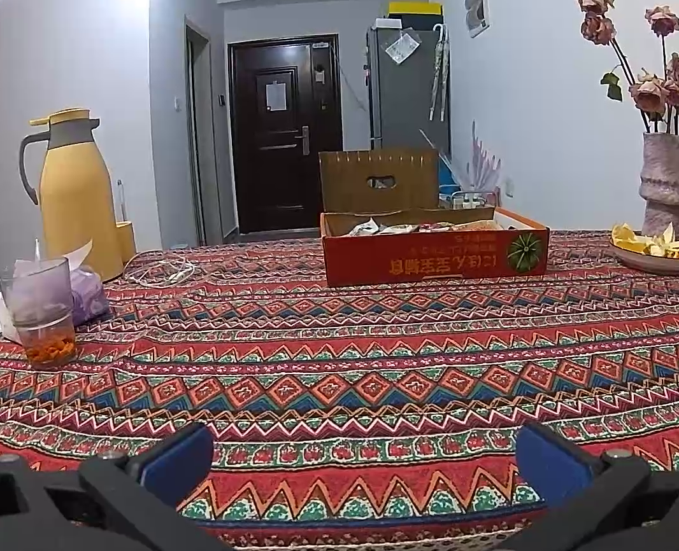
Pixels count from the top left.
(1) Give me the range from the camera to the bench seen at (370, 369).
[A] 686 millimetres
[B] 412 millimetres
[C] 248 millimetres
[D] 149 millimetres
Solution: B
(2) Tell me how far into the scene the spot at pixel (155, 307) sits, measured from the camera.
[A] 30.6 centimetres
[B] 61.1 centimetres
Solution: B
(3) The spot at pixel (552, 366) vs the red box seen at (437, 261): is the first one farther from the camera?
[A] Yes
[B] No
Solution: B
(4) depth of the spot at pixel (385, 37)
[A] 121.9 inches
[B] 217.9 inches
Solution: A
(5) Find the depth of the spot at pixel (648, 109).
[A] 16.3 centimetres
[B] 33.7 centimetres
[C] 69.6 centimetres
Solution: C
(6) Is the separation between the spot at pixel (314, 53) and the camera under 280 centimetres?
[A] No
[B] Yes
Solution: A
